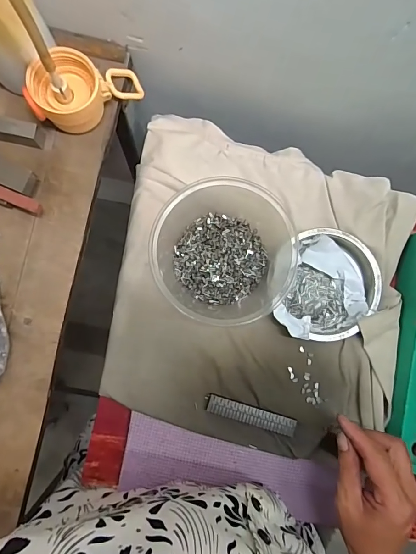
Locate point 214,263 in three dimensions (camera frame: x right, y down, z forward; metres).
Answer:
(0.007, -0.015, 0.388)

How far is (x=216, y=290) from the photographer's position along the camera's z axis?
0.40 metres

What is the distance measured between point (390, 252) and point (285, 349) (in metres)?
0.17

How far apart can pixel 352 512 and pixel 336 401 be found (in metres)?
0.12

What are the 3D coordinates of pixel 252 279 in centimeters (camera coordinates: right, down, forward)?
(5.1, 0.3, 40.4)

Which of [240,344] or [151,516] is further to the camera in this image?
[240,344]

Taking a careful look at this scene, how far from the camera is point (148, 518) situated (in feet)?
0.77

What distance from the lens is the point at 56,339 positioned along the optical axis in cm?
36.7

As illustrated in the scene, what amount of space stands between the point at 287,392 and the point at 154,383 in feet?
0.49

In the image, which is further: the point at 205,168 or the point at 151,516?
the point at 205,168

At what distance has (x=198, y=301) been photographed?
0.40m

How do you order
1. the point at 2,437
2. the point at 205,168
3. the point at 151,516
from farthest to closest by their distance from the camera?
the point at 205,168, the point at 2,437, the point at 151,516

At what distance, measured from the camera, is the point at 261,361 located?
0.40m

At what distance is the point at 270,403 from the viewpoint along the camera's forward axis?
0.39 metres

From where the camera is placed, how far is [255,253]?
0.40 meters

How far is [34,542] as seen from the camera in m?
0.20

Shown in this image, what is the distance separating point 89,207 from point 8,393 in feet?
0.68

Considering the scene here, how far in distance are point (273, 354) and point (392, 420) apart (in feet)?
0.46

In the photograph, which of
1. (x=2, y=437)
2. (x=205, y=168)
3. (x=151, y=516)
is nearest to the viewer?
(x=151, y=516)

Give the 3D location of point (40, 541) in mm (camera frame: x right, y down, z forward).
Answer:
(-96, 152, 201)

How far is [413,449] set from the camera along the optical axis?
35.9 centimetres

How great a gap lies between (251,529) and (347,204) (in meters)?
0.35

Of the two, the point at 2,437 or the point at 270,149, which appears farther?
the point at 270,149
